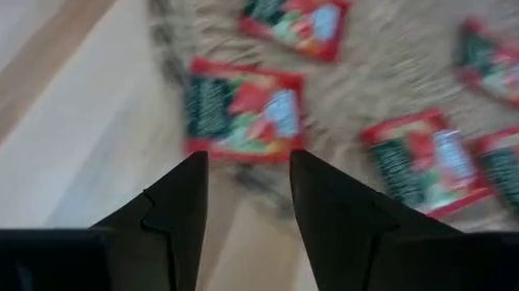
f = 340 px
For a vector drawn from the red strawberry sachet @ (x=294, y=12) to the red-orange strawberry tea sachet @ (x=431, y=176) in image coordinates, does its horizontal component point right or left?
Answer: right
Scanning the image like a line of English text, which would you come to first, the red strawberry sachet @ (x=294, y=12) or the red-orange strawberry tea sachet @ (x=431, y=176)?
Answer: the red strawberry sachet
